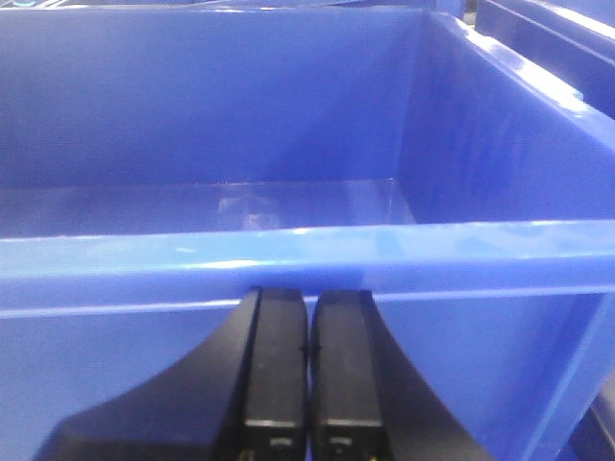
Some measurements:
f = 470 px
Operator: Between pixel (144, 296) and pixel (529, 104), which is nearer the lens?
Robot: Pixel (144, 296)
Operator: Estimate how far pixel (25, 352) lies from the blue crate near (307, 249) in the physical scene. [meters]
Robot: Around 0.088 m
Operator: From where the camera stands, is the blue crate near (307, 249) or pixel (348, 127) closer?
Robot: The blue crate near (307, 249)
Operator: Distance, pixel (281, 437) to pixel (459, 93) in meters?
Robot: Around 0.283 m
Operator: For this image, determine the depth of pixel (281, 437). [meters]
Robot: Around 0.079 m
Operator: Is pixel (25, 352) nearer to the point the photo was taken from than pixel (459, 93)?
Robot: Yes
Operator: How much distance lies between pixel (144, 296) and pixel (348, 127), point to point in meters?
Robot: Around 0.350 m
